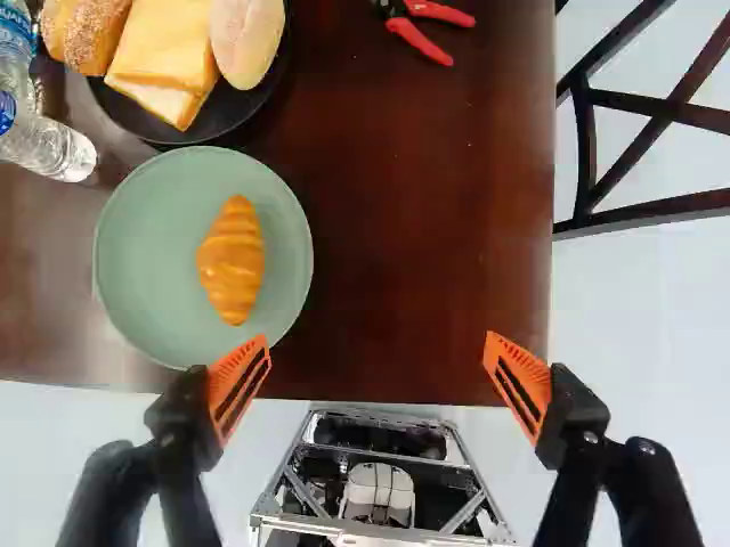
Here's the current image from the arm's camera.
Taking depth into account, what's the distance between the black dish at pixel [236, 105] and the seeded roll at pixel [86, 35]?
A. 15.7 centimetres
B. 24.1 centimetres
A
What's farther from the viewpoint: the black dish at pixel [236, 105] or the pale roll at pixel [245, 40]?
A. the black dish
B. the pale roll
A
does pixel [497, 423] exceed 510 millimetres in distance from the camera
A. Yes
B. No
A
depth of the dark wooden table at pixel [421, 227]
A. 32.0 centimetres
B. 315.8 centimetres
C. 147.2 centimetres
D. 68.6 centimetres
A
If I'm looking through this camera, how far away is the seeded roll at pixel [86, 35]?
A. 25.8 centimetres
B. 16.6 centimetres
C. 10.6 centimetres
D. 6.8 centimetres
A
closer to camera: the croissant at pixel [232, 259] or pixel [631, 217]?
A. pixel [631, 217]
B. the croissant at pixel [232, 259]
B
